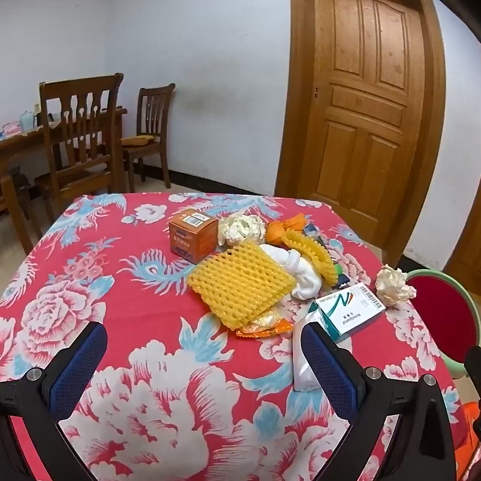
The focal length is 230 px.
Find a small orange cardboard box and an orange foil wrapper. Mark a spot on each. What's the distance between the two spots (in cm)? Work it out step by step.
Small orange cardboard box: pixel (192, 234), depth ~ 26.1 cm
Orange foil wrapper: pixel (258, 330), depth ~ 20.0 cm
Offset in the image plane ~ 11.1 cm
Depth offset = 26.1 - 20.0 = 6.1 cm
Total distance = sqrt(offset in the image plane**2 + depth offset**2) = sqrt(11.1**2 + 6.1**2) = 12.7 cm
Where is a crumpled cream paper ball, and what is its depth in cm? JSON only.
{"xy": [241, 227], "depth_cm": 28.9}
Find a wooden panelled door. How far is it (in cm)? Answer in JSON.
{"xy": [361, 112], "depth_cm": 101.8}
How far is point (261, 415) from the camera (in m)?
0.146
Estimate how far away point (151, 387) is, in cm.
16.3
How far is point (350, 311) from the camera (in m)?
0.205
